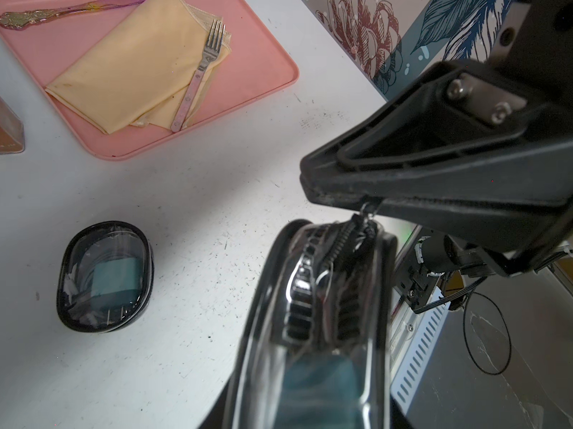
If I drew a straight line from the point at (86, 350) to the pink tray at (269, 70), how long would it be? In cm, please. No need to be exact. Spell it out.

Forty-seven centimetres

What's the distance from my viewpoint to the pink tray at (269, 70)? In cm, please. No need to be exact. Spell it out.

Forty-seven centimetres

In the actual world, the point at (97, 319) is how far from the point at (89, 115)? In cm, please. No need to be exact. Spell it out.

Twenty-three centimetres

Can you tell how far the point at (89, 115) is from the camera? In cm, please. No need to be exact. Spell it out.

Thirty-two centimetres

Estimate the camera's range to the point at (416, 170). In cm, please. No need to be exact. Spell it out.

Seven centimetres

